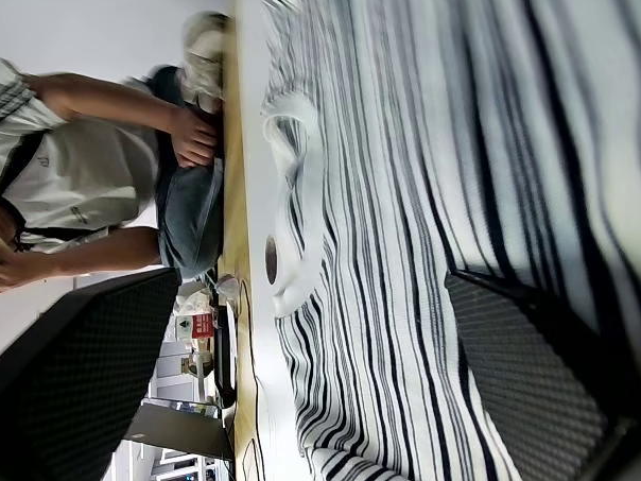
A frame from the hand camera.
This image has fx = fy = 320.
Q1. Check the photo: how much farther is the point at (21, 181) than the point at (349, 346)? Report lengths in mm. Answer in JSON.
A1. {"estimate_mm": 628}

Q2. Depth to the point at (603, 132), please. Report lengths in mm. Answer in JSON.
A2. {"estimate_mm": 67}

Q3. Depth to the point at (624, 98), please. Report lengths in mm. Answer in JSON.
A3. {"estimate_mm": 64}

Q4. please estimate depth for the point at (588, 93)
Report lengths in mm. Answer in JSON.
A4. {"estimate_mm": 70}

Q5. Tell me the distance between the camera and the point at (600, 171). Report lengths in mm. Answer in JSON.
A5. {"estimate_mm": 68}

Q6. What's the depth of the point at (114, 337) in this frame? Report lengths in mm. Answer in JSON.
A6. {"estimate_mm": 66}

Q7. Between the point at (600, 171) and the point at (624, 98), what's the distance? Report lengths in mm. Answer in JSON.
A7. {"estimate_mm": 14}

